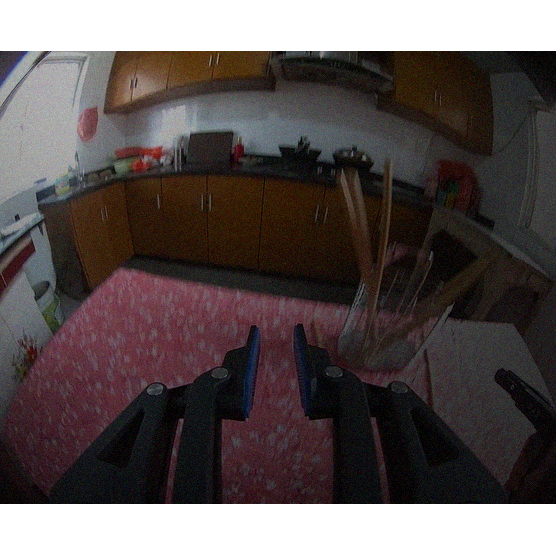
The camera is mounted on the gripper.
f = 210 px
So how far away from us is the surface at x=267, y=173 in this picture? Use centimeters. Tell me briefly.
It's 120 cm away.

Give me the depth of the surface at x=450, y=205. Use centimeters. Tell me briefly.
Close to 137 cm.

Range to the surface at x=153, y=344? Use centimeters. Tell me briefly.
I'd say 28 cm.

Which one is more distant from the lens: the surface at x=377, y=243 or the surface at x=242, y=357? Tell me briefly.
My answer is the surface at x=377, y=243.

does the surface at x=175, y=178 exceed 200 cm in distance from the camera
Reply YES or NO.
NO.

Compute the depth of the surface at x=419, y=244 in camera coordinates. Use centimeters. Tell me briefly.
Roughly 131 cm.

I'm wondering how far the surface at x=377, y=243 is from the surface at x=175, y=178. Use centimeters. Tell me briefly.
The distance is about 147 cm.

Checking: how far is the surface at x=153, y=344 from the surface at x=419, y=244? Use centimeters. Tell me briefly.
It comes to 164 cm.

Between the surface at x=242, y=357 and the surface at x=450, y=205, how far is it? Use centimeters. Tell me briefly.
Straight line: 212 cm.

